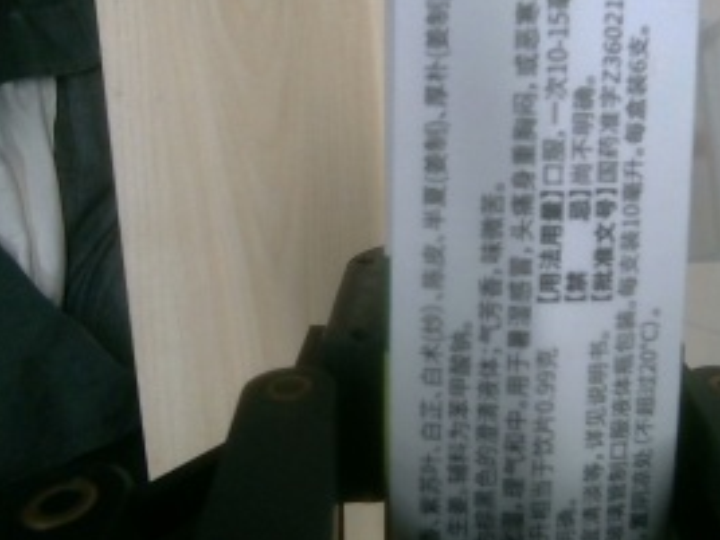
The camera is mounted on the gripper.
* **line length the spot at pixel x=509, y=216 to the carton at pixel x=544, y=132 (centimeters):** 0.9
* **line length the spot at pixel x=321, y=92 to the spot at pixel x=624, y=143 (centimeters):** 20.0
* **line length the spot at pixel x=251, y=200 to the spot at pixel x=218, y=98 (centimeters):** 4.4
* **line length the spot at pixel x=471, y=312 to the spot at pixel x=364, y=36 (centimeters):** 20.6
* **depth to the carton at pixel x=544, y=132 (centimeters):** 5.9
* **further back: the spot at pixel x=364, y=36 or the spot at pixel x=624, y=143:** spot at pixel x=364, y=36
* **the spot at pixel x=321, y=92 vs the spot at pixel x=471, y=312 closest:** spot at pixel x=471, y=312
